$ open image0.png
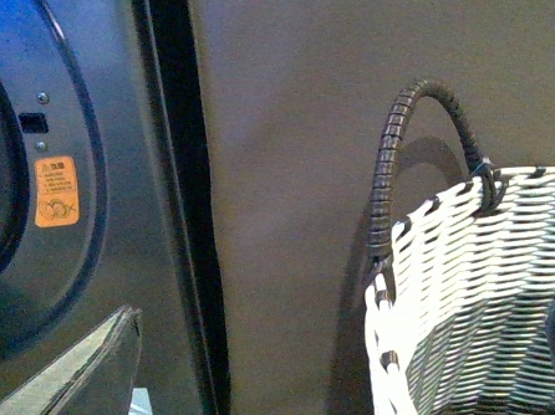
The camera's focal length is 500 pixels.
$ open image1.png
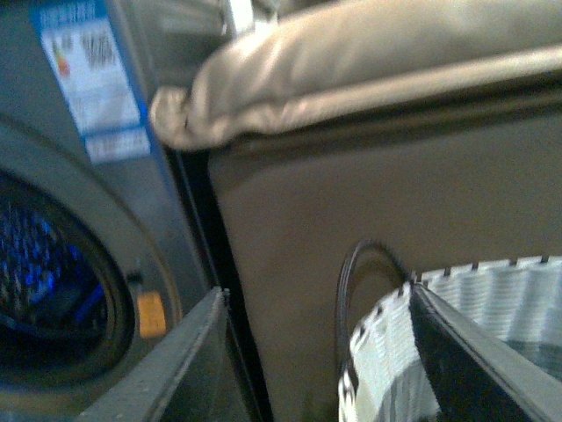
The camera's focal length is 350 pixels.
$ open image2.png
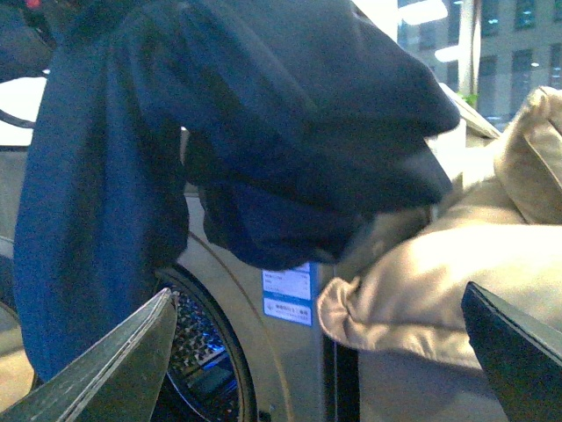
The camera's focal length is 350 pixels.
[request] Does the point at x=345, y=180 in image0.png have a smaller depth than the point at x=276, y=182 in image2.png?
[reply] No.
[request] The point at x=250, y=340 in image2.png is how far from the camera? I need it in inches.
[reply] 17.1 inches.
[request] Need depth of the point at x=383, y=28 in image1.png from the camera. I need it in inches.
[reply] 10.9 inches.
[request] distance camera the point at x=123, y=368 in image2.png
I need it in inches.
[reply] 2.8 inches.
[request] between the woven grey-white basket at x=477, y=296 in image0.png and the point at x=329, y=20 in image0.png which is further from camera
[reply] The woven grey-white basket at x=477, y=296 in image0.png.
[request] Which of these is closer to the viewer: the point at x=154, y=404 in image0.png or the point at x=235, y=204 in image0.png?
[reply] The point at x=235, y=204 in image0.png.
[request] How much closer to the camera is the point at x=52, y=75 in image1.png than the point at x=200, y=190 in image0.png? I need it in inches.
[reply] 4.8 inches.
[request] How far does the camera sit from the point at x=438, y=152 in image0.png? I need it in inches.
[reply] 14.4 inches.
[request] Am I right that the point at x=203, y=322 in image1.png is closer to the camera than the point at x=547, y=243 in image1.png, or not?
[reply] Yes.
